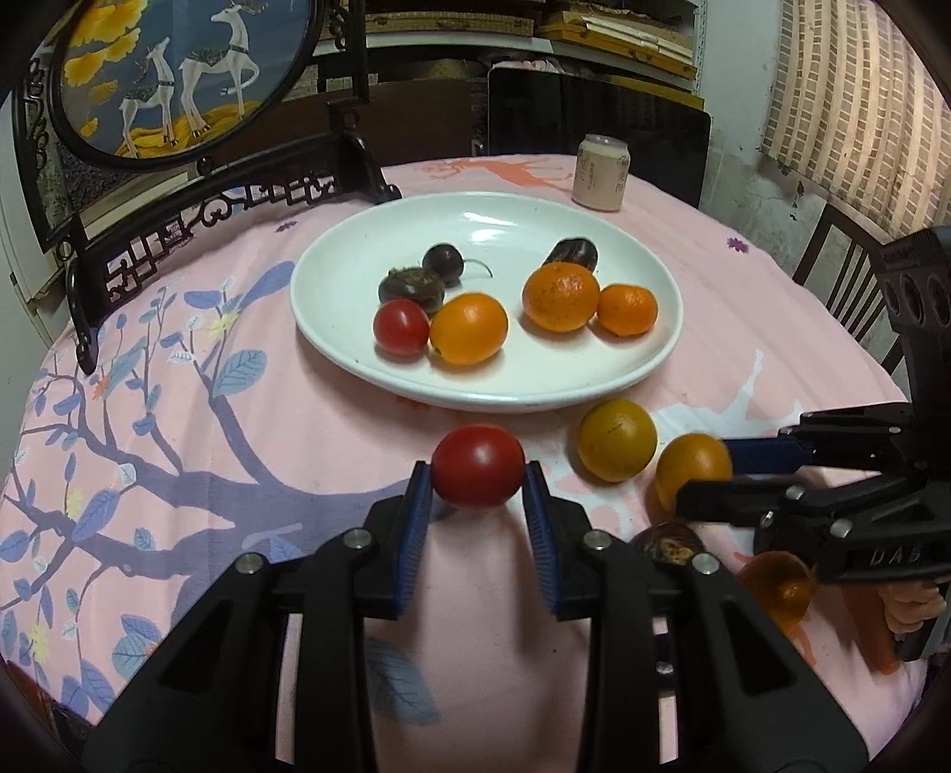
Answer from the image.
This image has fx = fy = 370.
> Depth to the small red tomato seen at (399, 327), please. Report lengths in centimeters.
17.7 cm
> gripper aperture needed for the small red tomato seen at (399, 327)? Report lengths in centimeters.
2.9 cm
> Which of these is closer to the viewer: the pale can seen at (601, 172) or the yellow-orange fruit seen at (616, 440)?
the yellow-orange fruit
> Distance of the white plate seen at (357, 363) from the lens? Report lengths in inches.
5.8 in
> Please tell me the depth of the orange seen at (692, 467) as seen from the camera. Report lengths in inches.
5.0 in
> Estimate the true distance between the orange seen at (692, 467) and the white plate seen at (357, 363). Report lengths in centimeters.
14.5 cm
